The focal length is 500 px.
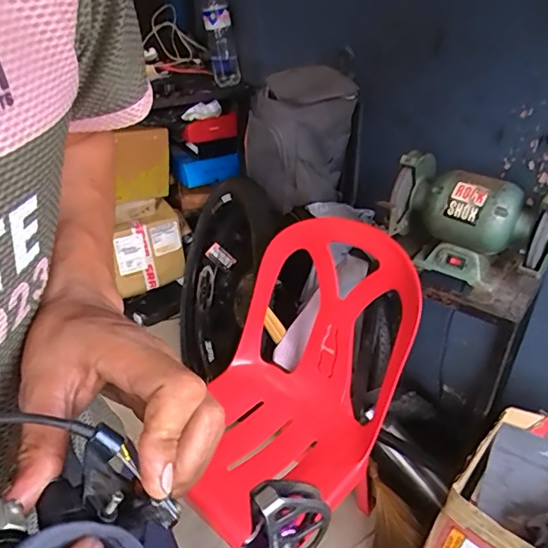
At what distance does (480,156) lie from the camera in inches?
41.98

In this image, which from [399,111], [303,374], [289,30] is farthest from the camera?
[289,30]

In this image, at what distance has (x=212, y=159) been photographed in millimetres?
1786

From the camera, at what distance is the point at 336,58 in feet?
4.22

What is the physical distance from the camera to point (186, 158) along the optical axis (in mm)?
1788

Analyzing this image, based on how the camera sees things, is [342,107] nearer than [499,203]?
No

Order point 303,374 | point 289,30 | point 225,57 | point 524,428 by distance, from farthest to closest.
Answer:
point 225,57
point 289,30
point 303,374
point 524,428

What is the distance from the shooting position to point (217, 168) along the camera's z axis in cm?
180.5

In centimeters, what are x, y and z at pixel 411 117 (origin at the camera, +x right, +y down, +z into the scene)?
(33.6, -38.1, 122.1)

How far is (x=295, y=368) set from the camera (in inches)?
45.48

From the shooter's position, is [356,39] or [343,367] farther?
[356,39]

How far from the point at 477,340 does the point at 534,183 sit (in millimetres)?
405

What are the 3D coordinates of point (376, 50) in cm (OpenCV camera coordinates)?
(26.2, -57.2, 128.0)

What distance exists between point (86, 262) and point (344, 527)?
1.16 m

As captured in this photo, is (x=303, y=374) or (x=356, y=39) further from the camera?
(x=356, y=39)

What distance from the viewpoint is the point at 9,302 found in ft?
0.85

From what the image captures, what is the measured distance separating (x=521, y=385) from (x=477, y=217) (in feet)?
1.76

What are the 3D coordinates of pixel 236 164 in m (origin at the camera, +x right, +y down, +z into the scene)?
(-0.135, -0.398, 1.814)

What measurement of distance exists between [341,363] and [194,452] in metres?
0.85

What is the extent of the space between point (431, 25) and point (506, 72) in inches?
9.46

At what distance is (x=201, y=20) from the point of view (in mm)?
1581

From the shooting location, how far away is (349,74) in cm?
127.3

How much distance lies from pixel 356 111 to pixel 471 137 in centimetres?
34.2
